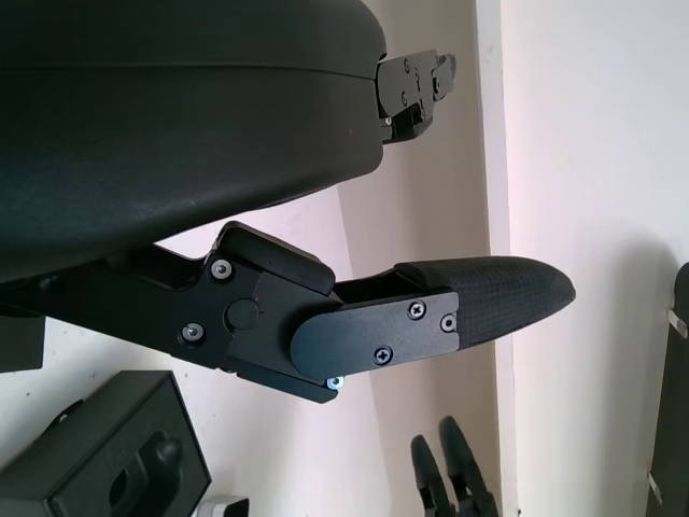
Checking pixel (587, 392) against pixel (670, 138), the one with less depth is pixel (670, 138).
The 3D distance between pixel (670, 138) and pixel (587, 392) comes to 12.1 inches.
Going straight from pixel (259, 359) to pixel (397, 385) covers 21.7 inches.
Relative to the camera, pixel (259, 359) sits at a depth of 3.3 inches.
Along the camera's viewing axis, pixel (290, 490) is 15.5 inches out.
